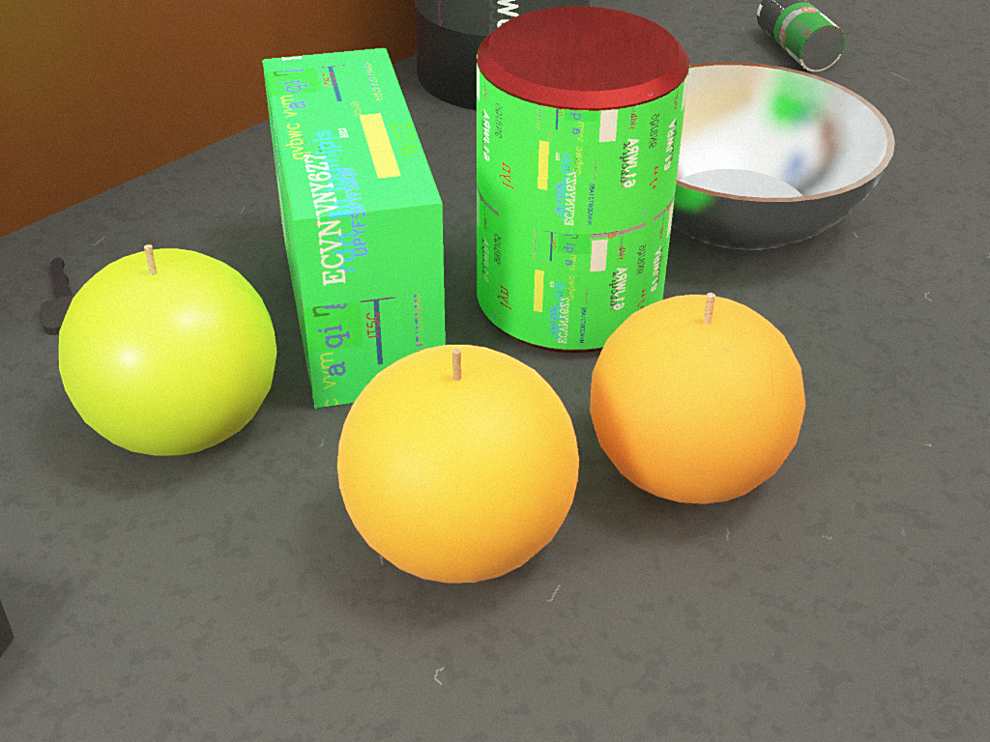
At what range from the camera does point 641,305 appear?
0.475m

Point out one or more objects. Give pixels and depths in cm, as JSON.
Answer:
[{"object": "bowl", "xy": [772, 155], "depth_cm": 57.6}, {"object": "can", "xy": [575, 172], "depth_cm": 42.6}]

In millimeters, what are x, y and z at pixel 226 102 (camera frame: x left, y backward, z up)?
(127, -596, 127)

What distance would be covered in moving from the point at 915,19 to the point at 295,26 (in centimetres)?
35.2

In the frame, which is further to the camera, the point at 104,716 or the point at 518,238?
the point at 518,238

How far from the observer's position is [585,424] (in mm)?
451

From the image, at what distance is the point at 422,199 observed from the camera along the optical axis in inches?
16.24

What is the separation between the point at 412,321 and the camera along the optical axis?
1.445ft

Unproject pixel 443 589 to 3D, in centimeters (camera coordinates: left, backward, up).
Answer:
(1.6, -39.2, -6.8)

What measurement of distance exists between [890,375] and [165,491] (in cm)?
26.6

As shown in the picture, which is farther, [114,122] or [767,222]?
[114,122]

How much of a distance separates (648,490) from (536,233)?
10.2cm

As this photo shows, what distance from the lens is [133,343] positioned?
1.291ft

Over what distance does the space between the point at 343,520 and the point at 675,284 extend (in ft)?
0.594

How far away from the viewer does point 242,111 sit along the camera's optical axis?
605 mm

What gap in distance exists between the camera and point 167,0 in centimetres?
54.6

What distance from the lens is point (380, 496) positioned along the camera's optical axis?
35.8cm

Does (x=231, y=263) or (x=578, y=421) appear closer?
(x=578, y=421)
